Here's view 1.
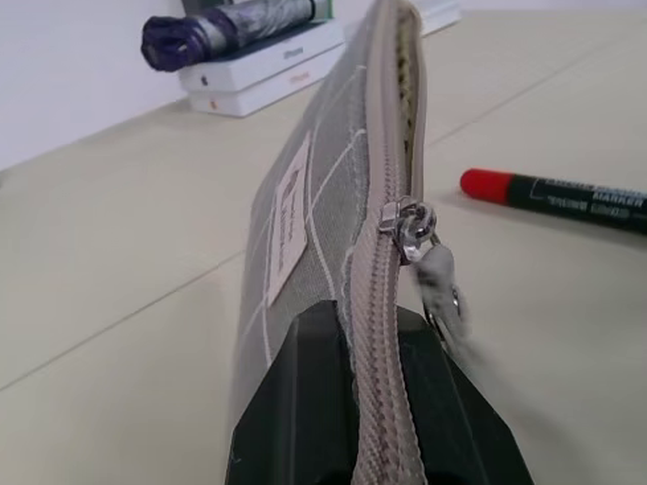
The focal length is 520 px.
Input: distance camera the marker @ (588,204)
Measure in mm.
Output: 258 mm.
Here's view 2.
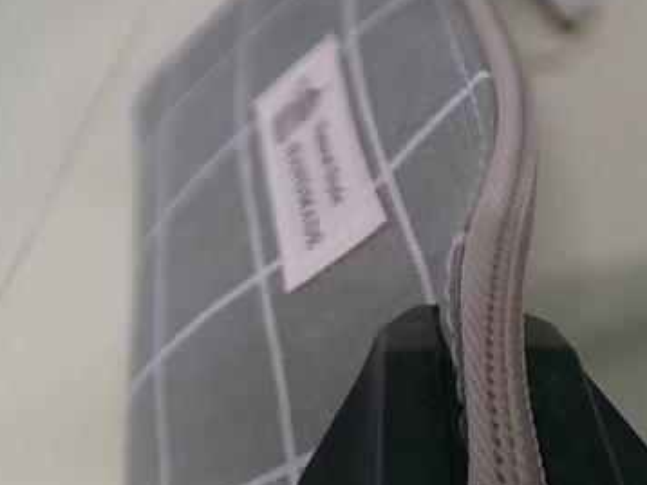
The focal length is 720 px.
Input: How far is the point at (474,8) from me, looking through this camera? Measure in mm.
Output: 129 mm.
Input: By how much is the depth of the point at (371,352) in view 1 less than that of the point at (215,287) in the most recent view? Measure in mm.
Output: 87 mm.
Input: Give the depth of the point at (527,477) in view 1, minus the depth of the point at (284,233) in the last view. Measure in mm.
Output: -82 mm.
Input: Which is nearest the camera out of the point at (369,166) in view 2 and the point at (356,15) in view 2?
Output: The point at (369,166) in view 2.
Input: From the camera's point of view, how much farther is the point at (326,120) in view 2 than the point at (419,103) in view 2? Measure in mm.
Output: 21 mm.
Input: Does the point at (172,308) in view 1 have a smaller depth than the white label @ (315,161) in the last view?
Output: No.
